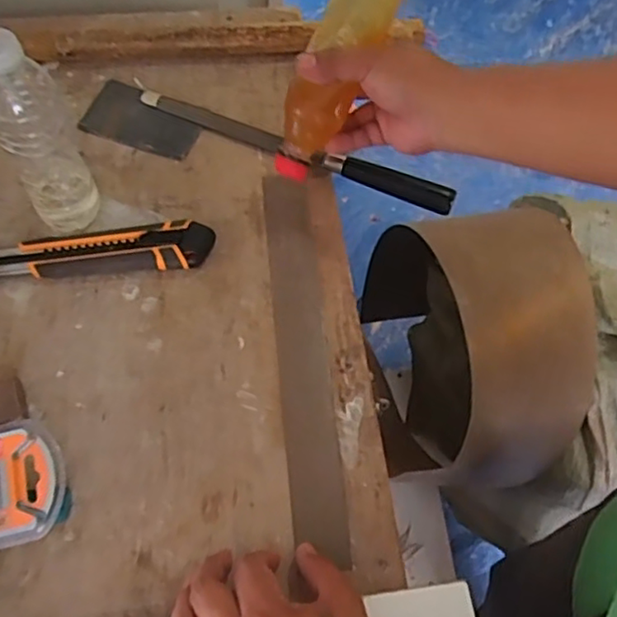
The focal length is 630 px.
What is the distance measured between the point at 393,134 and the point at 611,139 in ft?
0.59

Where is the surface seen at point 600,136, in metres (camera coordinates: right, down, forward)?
(0.178, -0.105, 0.388)

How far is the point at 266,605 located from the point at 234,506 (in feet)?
0.35

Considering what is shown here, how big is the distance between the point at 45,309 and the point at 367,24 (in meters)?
0.36

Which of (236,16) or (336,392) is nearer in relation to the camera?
(336,392)

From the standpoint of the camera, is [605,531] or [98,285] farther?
[98,285]

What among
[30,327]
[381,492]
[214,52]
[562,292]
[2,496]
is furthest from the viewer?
[562,292]

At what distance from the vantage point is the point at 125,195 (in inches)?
23.44

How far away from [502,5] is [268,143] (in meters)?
1.60

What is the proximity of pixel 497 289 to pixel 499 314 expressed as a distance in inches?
1.14

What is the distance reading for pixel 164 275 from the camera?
1.818ft

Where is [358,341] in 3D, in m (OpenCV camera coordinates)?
(0.042, 0.028, 0.535)

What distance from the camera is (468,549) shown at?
1.16 m

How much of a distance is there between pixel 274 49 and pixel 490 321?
1.223 ft

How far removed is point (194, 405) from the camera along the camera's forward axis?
505mm

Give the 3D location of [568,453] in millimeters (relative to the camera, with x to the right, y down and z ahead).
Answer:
(312, 174, 762)

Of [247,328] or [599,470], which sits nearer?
[247,328]

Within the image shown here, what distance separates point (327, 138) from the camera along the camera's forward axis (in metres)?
0.54

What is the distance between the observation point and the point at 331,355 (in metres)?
0.53

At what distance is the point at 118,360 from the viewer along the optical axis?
51.7 cm

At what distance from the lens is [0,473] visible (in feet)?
1.35

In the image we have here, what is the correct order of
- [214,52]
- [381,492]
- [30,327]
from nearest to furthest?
[381,492]
[30,327]
[214,52]

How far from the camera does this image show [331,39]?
1.701ft
